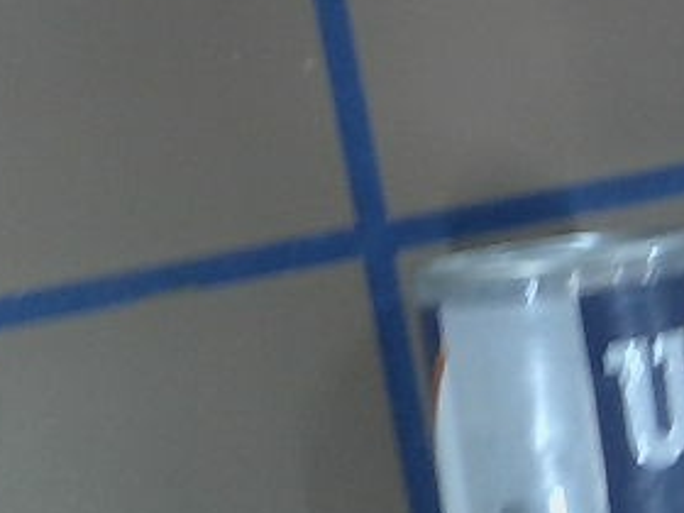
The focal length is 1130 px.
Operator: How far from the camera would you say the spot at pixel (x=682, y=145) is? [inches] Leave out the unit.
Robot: 13.7
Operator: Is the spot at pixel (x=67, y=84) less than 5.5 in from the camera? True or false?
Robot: false
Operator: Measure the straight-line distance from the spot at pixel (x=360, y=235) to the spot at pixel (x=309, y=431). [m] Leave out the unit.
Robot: 0.061
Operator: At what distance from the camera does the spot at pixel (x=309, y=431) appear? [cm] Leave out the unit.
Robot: 34.4
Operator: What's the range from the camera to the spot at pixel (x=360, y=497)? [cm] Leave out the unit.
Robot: 34.5
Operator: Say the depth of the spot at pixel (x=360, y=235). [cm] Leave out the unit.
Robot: 34.4
